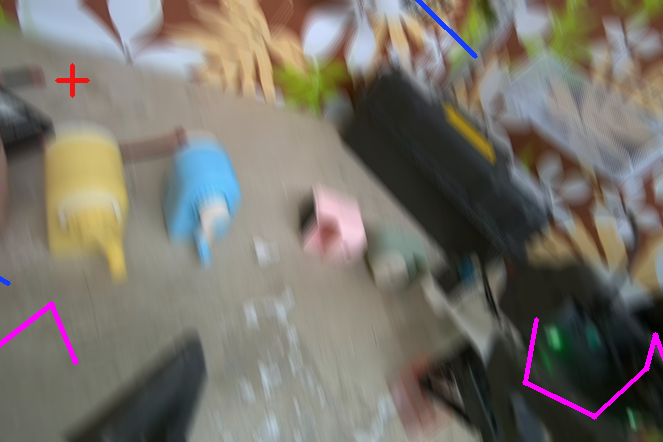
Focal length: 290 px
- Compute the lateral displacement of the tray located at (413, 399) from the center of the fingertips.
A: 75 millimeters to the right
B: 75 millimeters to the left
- A
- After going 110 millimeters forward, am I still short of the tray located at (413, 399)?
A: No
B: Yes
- B
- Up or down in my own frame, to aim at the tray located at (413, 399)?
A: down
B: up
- A
